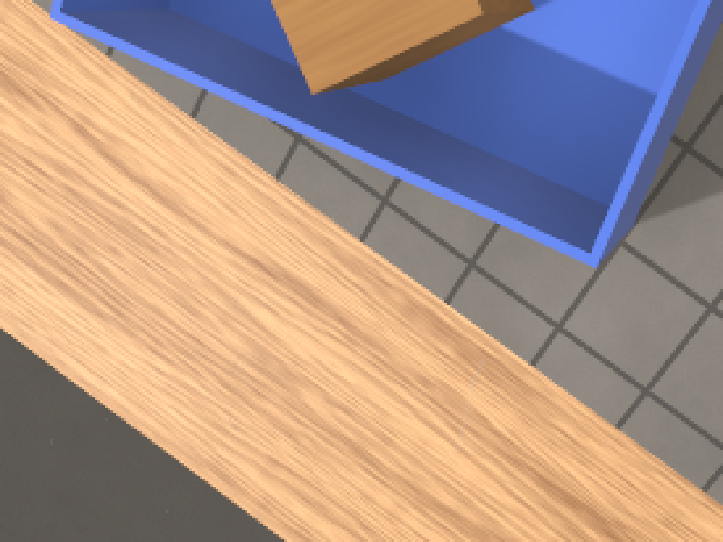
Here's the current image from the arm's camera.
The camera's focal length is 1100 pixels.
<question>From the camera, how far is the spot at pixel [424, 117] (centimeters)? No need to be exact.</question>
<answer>37 cm</answer>
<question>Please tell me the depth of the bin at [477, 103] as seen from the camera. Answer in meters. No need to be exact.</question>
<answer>0.36 m</answer>
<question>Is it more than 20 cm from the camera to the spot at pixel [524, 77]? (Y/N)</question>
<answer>Y</answer>
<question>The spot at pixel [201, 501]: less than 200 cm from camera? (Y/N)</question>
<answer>Y</answer>
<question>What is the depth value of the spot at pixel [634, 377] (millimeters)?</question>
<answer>363 mm</answer>
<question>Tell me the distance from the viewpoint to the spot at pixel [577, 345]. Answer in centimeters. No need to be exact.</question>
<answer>37 cm</answer>
